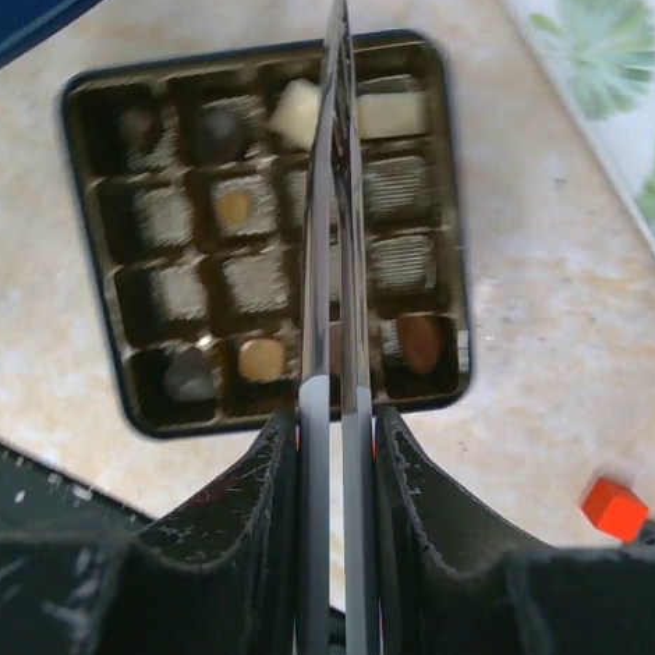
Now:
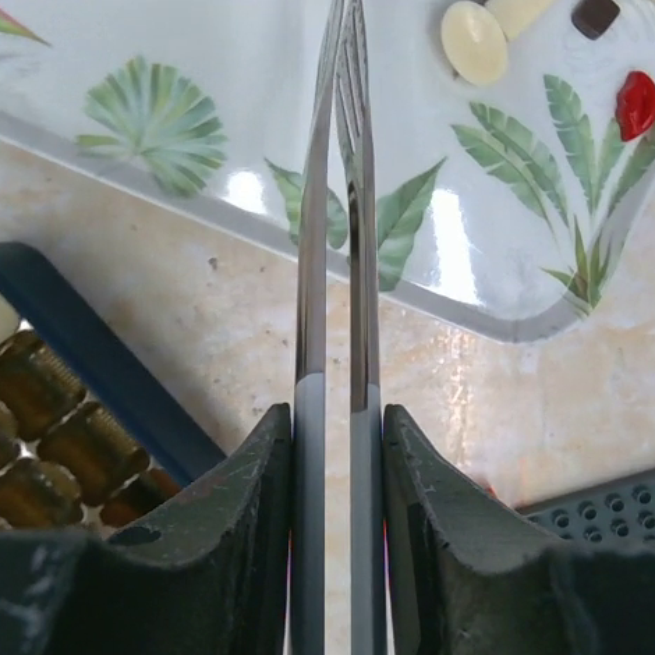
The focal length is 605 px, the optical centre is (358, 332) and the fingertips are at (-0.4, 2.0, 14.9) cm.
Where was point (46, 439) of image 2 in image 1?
[379, 235]
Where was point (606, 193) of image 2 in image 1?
out of view
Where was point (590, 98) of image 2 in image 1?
out of view
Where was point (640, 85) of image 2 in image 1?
out of view
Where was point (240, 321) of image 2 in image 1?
[546, 242]
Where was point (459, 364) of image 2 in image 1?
out of view
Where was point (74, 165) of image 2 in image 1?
[528, 34]
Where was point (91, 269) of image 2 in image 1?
[464, 122]
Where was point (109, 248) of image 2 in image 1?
[488, 116]
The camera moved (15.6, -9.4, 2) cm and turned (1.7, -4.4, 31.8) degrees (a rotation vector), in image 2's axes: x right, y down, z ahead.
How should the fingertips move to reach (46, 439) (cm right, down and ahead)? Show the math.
Same point in image 1: (379, 235)
Lens distortion: small
With the camera's turn undone = (379, 235) rotated by (-1.7, 4.4, -31.8) degrees = (374, 243)
Parallax in x = 374 - 46 = 328 px
Pixels from centre = 374 - 358 = 16 px
Depth = (focal length * move right - pixels from centre * move ahead) / parallax = (605 * 15.6 - 16 * 2) / 328 = (9438 - 32) / 328 = 9406 / 328 = 28.7 cm
Right of the camera ~ -15.0 cm
Down from the camera ~ 5.1 cm
From the fingertips = (right, down, depth) - fingertips = (-15.0, 5.1, 28.7) - (-0.4, 2.0, 14.9) = (-14.6, 3.1, 13.8) cm
Between the fingers? no
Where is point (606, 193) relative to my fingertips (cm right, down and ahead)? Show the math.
Same point in image 1: out of view, so can't triangulate
Depth ~ 31.5 cm
Right of the camera = (x - centre x) * depth / focal length = (606 - 358) * 31.5 / 605 = 12.9 cm
Down from the camera = (y - centre y) * depth / focal length = (193 - 332) * 31.5 / 605 = -7.2 cm
From the fingertips = (right, down, depth) - fingertips = (12.9, -7.2, 31.5) - (-0.4, 2.0, 14.9) = (13.3, -9.2, 16.6) cm
Between the fingers? no
